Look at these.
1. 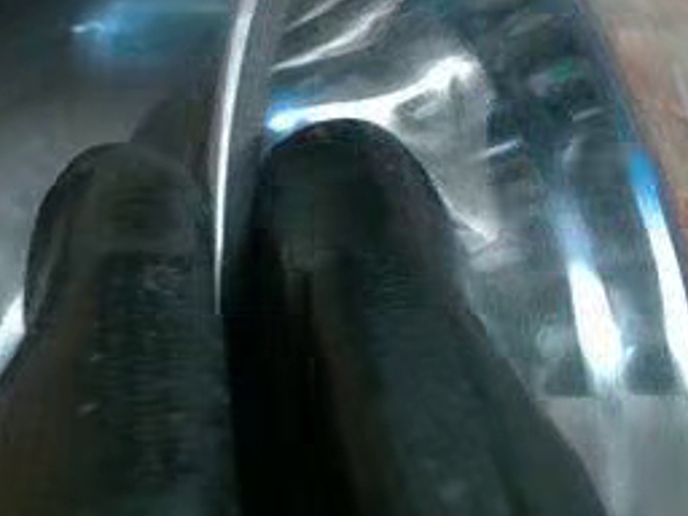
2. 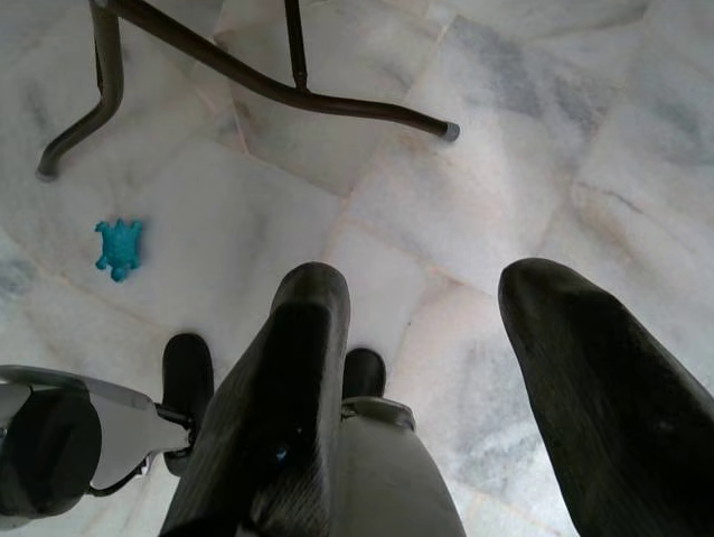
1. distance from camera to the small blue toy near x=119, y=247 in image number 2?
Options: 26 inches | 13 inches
26 inches
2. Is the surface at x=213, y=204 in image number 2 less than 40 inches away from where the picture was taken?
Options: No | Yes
Yes
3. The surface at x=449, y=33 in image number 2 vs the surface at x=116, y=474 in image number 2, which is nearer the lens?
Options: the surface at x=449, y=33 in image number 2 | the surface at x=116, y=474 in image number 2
the surface at x=116, y=474 in image number 2
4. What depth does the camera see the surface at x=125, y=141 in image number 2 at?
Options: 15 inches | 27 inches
27 inches
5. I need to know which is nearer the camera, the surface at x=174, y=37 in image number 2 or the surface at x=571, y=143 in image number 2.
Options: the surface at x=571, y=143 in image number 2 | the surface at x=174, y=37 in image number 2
the surface at x=174, y=37 in image number 2
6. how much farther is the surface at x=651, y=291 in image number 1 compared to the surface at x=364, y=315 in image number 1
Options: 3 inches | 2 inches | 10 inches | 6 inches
6 inches
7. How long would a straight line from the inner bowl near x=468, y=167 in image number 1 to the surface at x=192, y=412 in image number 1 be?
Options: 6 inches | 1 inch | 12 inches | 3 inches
6 inches
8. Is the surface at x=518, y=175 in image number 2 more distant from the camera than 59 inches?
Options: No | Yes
No
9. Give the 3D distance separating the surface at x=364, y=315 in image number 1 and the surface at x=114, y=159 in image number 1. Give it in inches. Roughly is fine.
1 inch
